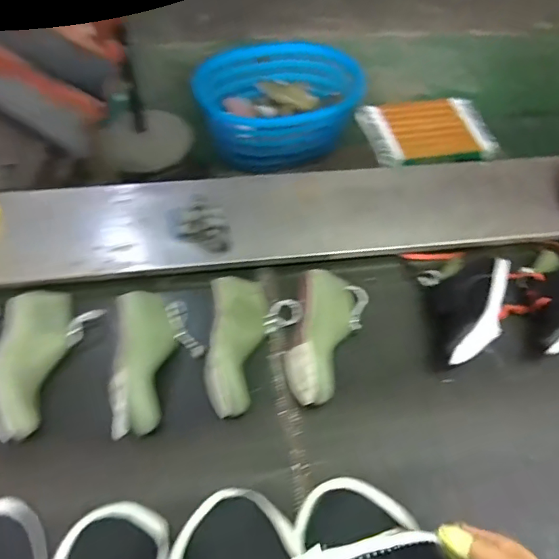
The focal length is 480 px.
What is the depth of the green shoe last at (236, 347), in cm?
78.5
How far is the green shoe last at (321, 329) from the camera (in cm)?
79.4
